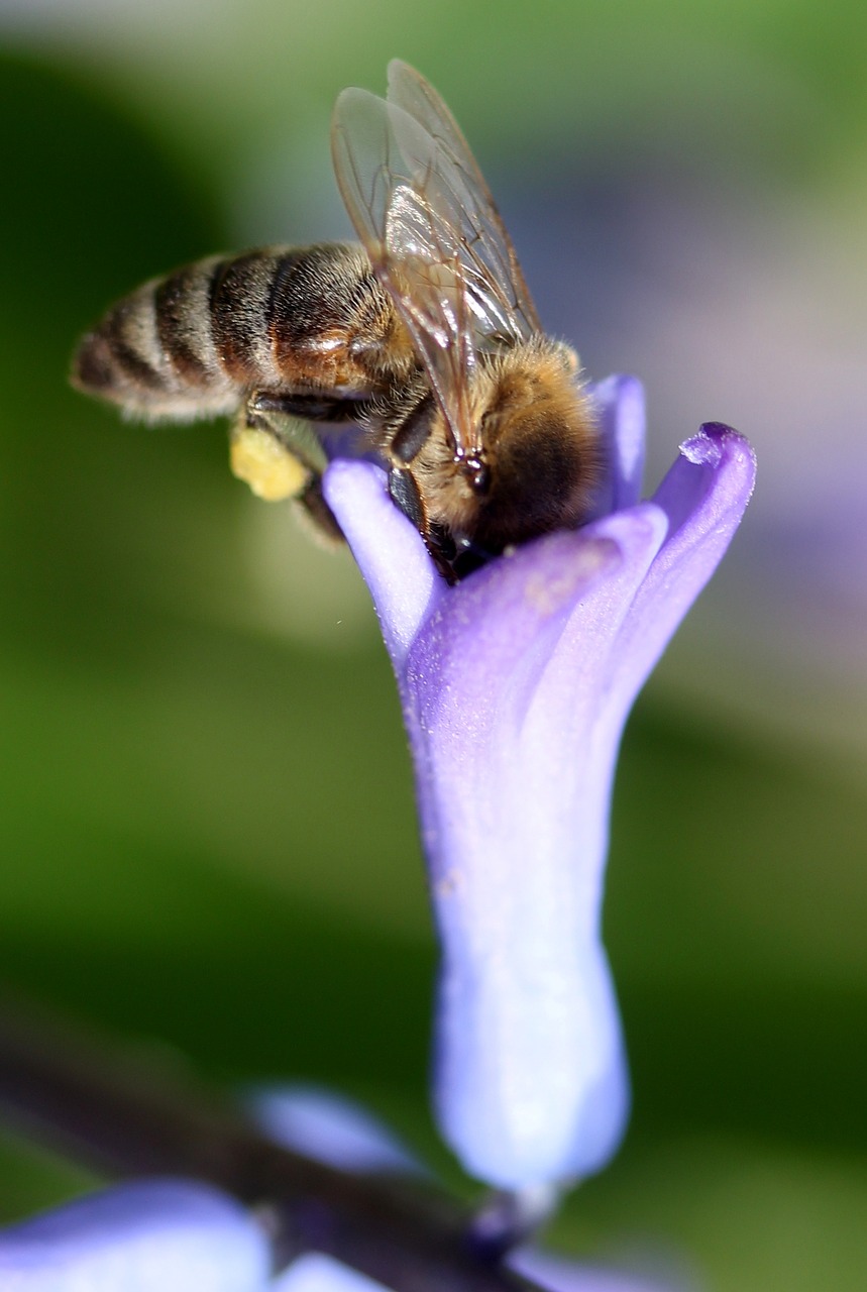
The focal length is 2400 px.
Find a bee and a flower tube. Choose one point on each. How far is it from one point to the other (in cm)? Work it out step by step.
Bee: pixel (374, 346), depth ≈ 5.6 cm
Flower tube: pixel (533, 778), depth ≈ 5.3 cm
Offset in the image plane ≈ 1.1 cm
Depth offset = 5.6 − 5.3 = 0.3 cm
Total distance = √(offset in the image plane² + depth offset²) = √(1.1² + 0.3²) = 1.1 cm
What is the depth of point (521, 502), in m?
0.054
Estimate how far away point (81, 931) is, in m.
0.075
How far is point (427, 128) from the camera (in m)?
0.059
